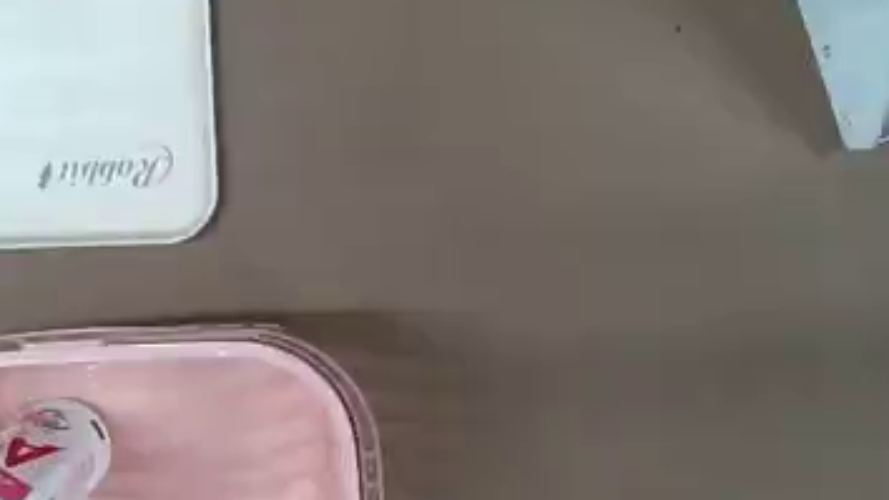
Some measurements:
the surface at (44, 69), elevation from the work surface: 0.000m
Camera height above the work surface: 0.623m
